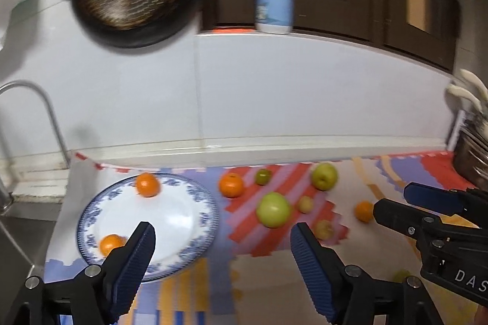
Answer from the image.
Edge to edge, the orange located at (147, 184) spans 41 mm.
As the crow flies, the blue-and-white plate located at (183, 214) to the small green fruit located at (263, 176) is 152 mm.
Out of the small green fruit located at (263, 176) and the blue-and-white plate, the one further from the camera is the small green fruit.
